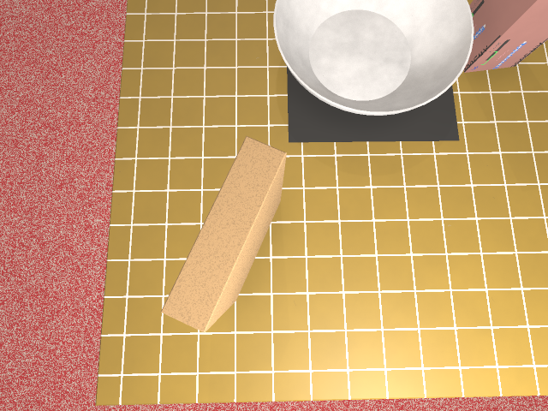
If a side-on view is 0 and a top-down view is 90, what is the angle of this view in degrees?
79 deg

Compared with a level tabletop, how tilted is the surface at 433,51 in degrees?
46 deg

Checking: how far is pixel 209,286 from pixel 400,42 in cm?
43.3 centimeters

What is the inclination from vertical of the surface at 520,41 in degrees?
0 deg

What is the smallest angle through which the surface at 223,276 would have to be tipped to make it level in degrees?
1 deg

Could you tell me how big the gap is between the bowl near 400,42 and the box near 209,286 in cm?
11.8 centimeters

